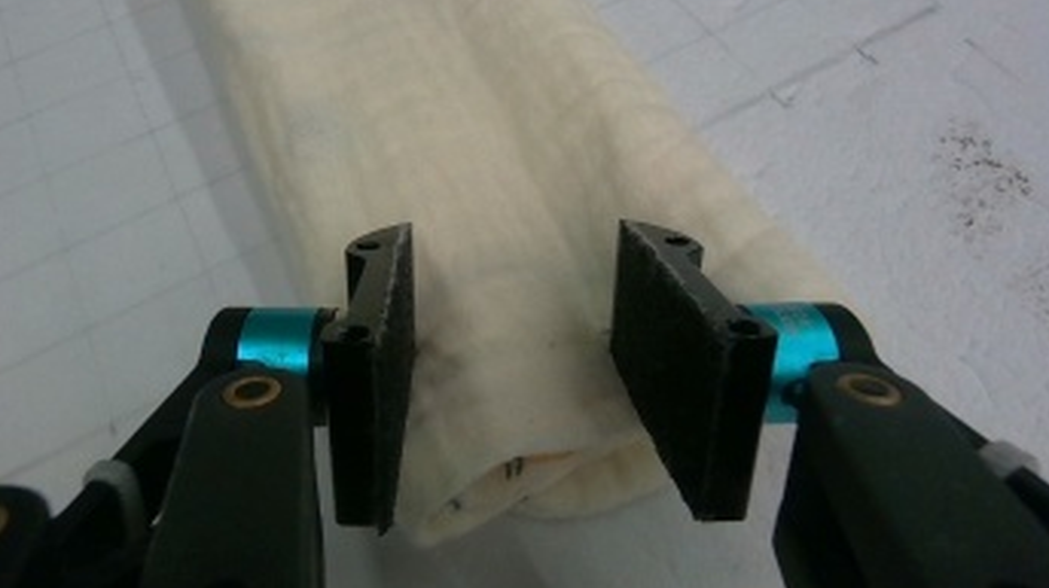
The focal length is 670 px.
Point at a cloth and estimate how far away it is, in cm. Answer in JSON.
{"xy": [449, 111], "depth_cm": 13.2}
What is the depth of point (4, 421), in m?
0.114
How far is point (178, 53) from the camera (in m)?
0.155
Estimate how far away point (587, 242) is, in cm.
10.6
